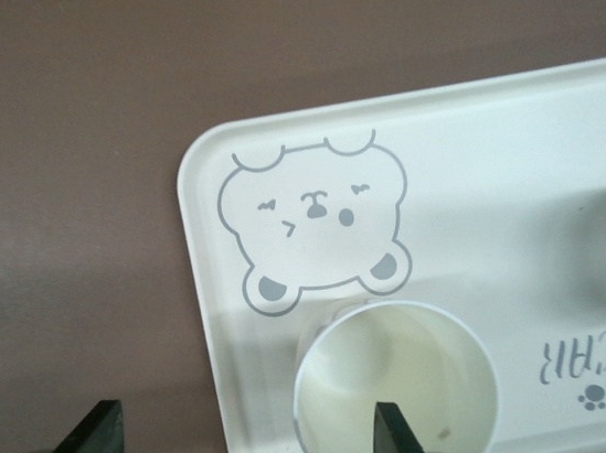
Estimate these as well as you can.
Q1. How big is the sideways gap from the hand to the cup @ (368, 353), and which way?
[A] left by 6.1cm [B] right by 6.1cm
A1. B

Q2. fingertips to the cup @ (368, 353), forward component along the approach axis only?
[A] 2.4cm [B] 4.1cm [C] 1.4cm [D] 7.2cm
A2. D

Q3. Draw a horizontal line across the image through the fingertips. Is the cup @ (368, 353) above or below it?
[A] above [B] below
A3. A

